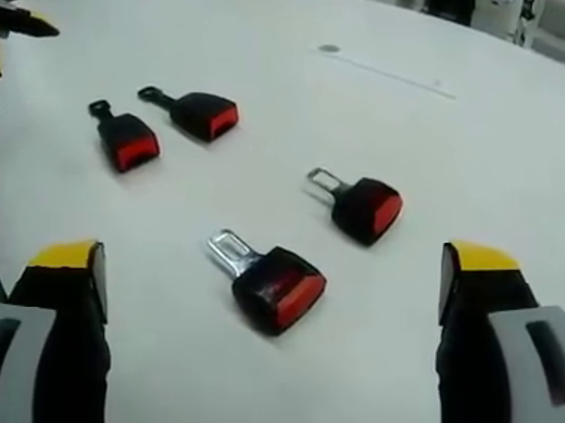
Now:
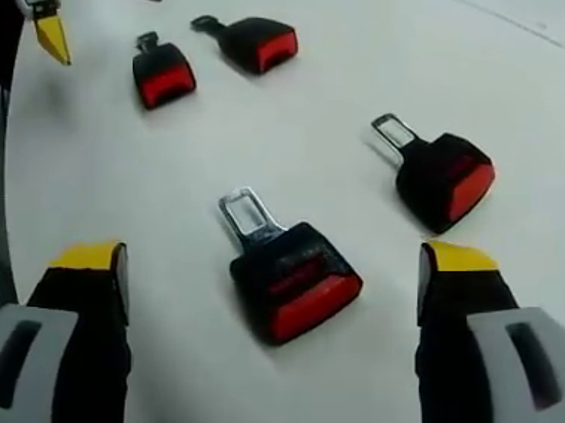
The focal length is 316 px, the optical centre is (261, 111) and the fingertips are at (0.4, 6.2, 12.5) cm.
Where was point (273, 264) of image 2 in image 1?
[264, 276]
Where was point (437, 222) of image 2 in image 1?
[367, 239]
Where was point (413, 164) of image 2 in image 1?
[342, 202]
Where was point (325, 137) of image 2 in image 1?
[273, 188]
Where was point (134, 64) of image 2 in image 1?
[100, 133]
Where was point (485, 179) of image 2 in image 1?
[395, 206]
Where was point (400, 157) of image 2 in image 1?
[332, 198]
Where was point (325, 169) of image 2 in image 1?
[278, 211]
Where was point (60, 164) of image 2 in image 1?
[49, 221]
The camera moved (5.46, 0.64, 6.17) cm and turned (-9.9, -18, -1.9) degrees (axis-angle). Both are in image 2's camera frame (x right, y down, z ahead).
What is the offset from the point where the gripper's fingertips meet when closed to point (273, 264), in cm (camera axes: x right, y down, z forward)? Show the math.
In image 1: (264, 276)
Lens distortion: large, but it has little effect on this depth
Corrected for the turn = (264, 276) rotated by (9.9, 18, 1.9) degrees = (359, 219)
Shift in x = 359 − 273 = 86 px
Pixels from centre = 359 − 261 = 98 px
Depth = (focal length × move right − pixels from centre × move ahead) ÷ shift = (316 × 5.46 − 98 × 6.17) ÷ 86 = (1725.36 − 604.66) ÷ 86 = 1120.7 ÷ 86 = 13.0 cm
Right of the camera ≈ 0.5 cm
Down from the camera ≈ 6.9 cm
From the fingertips = (right, down, depth) − fingertips = (0.5, 6.9, 13.0) − (0.4, 6.2, 12.5) = (0.1, 0.7, 0.5) cm
Between the fingers? yes
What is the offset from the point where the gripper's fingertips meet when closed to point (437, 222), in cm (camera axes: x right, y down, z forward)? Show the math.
In image 1: (367, 239)
Lens distortion: too large to triangulate
Estimated depth ≈ 14.8 cm
Right of the camera ≈ 9.8 cm
Down from the camera ≈ 6.2 cm
From the fingertips = (right, down, depth) − fingertips = (9.8, 6.2, 14.8) − (0.4, 6.2, 12.5) = (9.4, 0.0, 2.3) cm
Between the fingers? no
